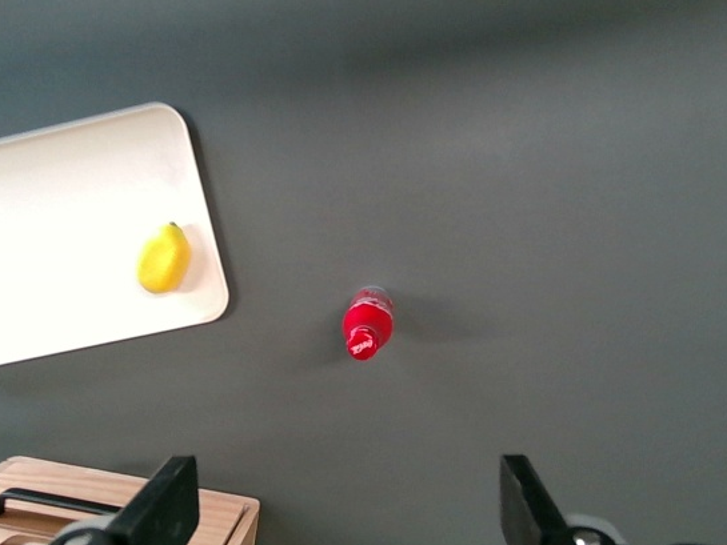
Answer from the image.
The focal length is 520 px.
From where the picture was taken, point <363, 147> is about 60 cm away.
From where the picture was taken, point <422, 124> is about 59 cm away.
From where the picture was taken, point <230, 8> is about 59 cm away.
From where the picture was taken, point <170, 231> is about 58 cm away.
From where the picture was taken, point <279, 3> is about 58 cm away.
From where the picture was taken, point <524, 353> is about 62 cm away.
